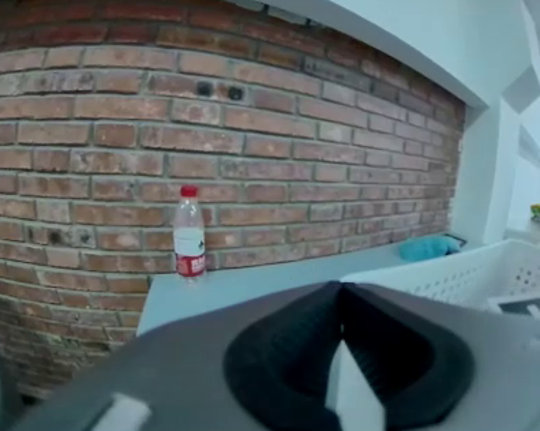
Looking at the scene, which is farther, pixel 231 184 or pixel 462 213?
pixel 462 213

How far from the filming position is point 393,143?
0.585 m

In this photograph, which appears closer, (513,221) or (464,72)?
(464,72)

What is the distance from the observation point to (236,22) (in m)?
0.384

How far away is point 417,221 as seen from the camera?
0.727m

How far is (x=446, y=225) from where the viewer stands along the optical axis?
808 millimetres

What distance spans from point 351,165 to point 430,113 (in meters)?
0.464

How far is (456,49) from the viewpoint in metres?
0.378

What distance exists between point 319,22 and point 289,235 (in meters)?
0.586

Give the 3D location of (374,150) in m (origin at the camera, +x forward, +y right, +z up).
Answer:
(0.576, 0.329, 0.208)

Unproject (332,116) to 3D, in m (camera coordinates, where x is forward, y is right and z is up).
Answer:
(0.512, 0.163, 0.278)

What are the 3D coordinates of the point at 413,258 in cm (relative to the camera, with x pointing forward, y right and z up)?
(57.0, 46.4, -16.3)

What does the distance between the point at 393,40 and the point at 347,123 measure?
27.9 centimetres

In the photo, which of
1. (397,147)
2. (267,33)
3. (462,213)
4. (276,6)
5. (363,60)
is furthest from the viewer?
(462,213)

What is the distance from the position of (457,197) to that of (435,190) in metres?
0.220

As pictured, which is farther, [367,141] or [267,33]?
[367,141]

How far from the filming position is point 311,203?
0.577 metres

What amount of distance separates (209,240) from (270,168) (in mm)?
238

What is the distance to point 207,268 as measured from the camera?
21.97 inches

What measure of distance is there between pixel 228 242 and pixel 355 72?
604 millimetres

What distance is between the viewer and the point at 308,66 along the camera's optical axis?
454mm

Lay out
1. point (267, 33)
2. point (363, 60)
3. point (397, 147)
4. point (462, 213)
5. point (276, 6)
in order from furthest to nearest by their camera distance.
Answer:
point (462, 213)
point (397, 147)
point (363, 60)
point (267, 33)
point (276, 6)

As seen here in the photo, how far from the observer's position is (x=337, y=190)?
0.584 m
